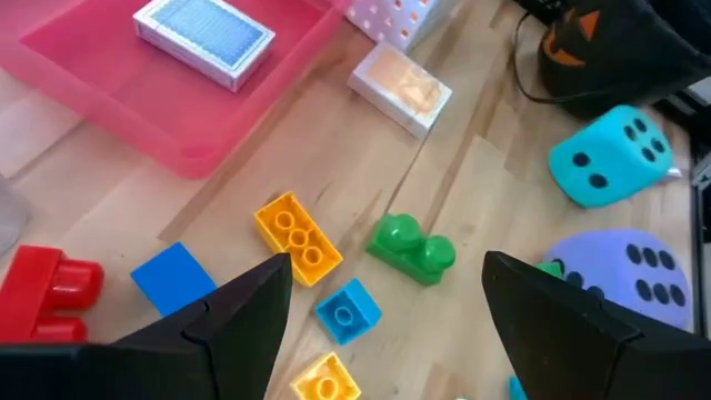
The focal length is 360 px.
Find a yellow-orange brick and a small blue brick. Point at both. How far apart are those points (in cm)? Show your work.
Yellow-orange brick: at (296, 236), depth ≈ 25.8 cm
Small blue brick: at (346, 309), depth ≈ 24.2 cm
Difference in the image plane ≈ 6.0 cm
Depth difference = 25.8 - 24.2 = 1.6 cm
Total distance = √(difference in the image plane² + depth difference²) = √(6.0² + 1.6²) = 6.2 cm
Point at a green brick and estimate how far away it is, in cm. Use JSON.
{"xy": [410, 245], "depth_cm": 27.0}
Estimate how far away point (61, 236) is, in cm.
22.4
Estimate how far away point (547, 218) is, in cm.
37.8
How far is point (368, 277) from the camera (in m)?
0.284
